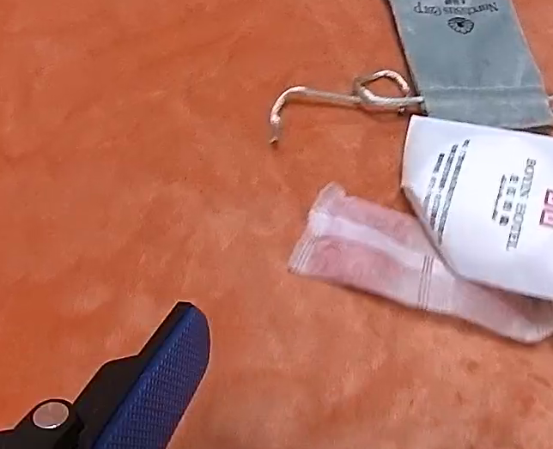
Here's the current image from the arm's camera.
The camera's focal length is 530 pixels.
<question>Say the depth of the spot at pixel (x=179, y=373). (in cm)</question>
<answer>10.6</answer>
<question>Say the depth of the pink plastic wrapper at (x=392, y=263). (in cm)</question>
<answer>20.2</answer>
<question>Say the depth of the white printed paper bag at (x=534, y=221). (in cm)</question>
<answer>18.1</answer>
